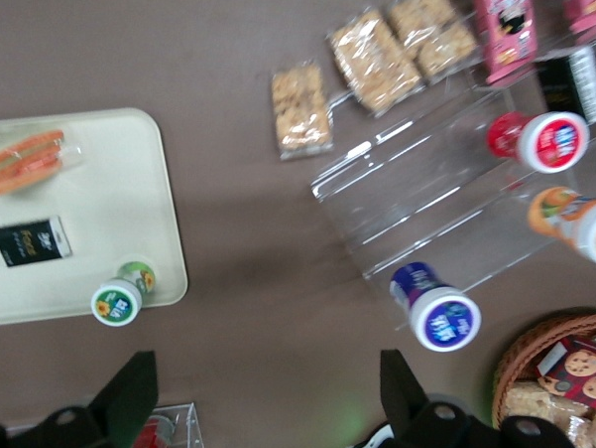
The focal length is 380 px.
Compute the depth of the spot at <241, 379> in camera coordinates. Give it in centimeters. Leave out the unit. -> 59.1
is the camera less than 80 cm away from the spot at <339, 262> -> yep
Would you say the spot at <366, 323> or the spot at <406, 77> is farther from the camera? -> spot at <366, 323>
Out of the spot at <440, 238> and the spot at <449, 30>, which one is the farther away? -> spot at <440, 238>
Let me know the depth of the spot at <238, 377>. Give it in centimeters. Leave out the unit. -> 58.9
What's the distance between the spot at <449, 30> and the spot at <238, 377> in centimeters? Leave out the unit. -> 55.4
